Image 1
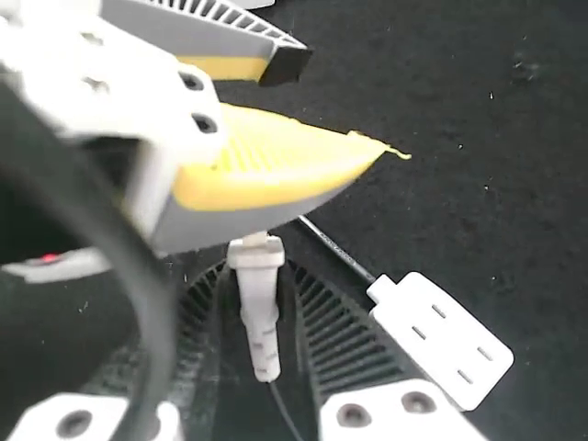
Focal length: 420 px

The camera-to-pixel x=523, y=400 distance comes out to 6.6 inches.
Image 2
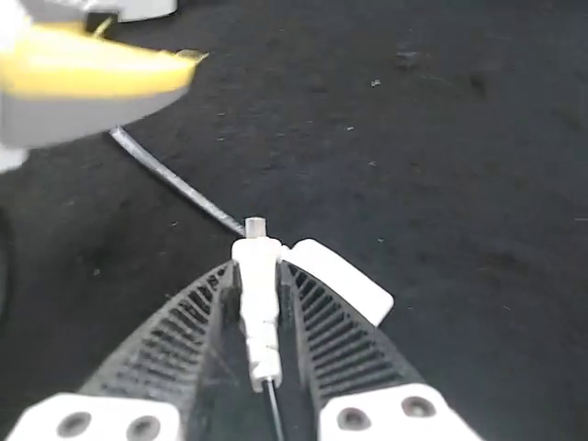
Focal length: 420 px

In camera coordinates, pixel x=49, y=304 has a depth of 7.1 inches.
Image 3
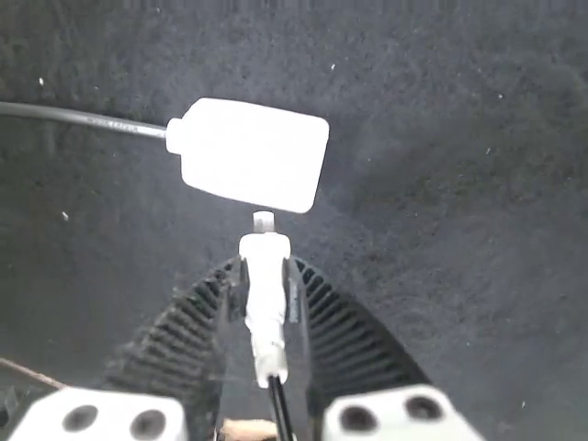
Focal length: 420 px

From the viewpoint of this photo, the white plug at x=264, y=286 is 4.9 inches away.
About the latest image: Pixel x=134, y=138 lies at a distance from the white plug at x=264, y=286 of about 3.2 inches.
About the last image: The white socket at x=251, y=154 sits 5.5 inches from the camera.
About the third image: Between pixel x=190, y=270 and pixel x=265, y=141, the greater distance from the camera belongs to pixel x=190, y=270.
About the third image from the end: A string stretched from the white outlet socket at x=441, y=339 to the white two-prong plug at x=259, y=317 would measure 3.0 inches.
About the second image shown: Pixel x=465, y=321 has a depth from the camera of 7.7 inches.
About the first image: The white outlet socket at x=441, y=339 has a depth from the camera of 6.2 inches.
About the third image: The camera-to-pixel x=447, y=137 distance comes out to 6.0 inches.
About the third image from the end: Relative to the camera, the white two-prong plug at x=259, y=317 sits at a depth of 4.7 inches.
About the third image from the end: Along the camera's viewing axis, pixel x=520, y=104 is 9.3 inches out.
